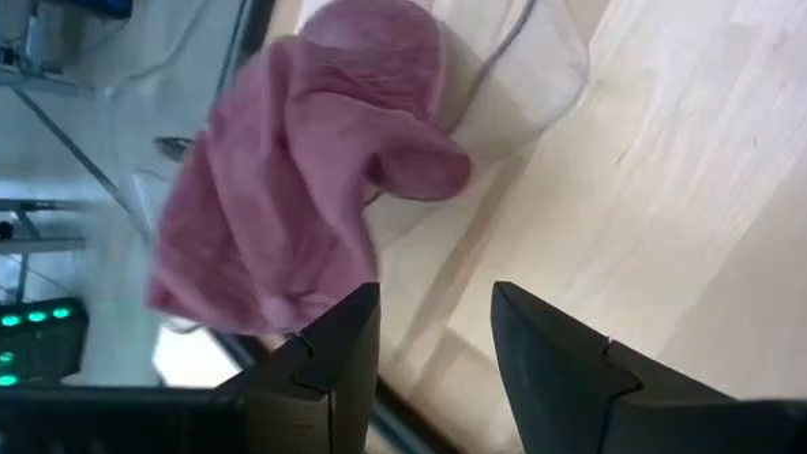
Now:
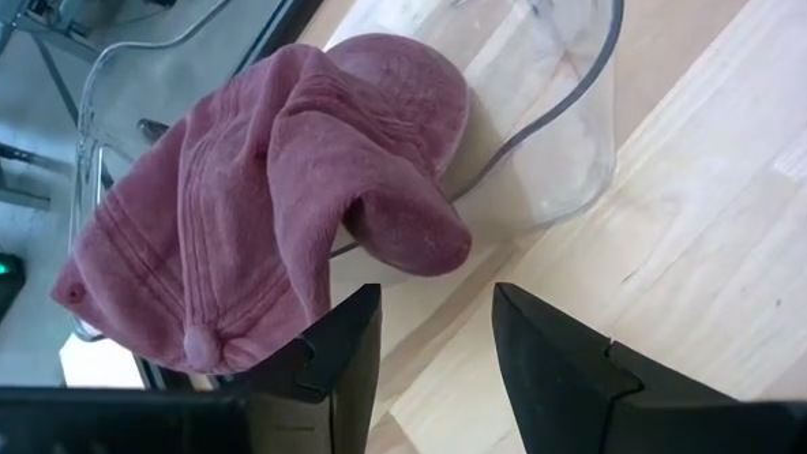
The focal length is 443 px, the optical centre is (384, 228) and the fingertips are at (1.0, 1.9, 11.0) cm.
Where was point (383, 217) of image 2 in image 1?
[397, 163]
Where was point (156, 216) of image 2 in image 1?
[208, 217]
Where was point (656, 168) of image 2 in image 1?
[626, 50]
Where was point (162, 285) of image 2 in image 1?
[232, 272]
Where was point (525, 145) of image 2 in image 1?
[500, 64]
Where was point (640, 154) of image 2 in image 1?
[610, 41]
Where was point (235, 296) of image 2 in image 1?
[294, 262]
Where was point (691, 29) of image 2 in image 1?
out of view
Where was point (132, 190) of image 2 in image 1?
[182, 201]
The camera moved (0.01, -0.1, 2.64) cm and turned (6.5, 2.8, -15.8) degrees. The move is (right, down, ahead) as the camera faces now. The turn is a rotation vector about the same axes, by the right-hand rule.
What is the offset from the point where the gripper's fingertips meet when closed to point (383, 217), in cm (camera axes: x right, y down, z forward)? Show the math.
Same point in image 1: (397, 163)
Lens distortion: small
Corrected for the turn = (397, 163) rotated by (-6.5, -2.8, 15.8) degrees = (386, 216)
Disparity in x = 386 - 383 = 3 px, too small to triangulate
Depth: about 12.3 cm
Right of the camera = (x - centre x) * depth / focal length = (383 - 384) * 12.3 / 443 = 0.0 cm
Down from the camera = (y - centre y) * depth / focal length = (217 - 228) * 12.3 / 443 = -0.3 cm
Offset = (right, down, depth) - fingertips = (0.0, -0.3, 12.3) - (1.0, 1.9, 11.0) = (-1.0, -2.2, 1.3) cm
Between the fingers? no
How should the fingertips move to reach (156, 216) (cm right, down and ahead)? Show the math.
Same point in image 1: (208, 217)
Lens distortion: small
Corrected for the turn = (208, 217) rotated by (-6.5, -2.8, 15.8) degrees = (186, 216)
Disparity in x = 186 - 156 = 30 px
Pixels from centre = 186 - 384 = -198 px
Depth = (focal length * move right - pixels from centre * move ahead) / disparity = (443 * 0.01 - (-198) * 2.64) / 30 = (4.43 - (-522.72)) / 30 = 527.15 / 30 = 17.6 cm
Right of the camera = (x - centre x) * depth / focal length = (156 - 384) * 17.6 / 443 = -9.1 cm
Down from the camera = (y - centre y) * depth / focal length = (216 - 228) * 17.6 / 443 = -0.5 cm
Offset = (right, down, depth) - fingertips = (-9.1, -0.5, 17.6) - (1.0, 1.9, 11.0) = (-10.1, -2.4, 6.6) cm
Between the fingers? no
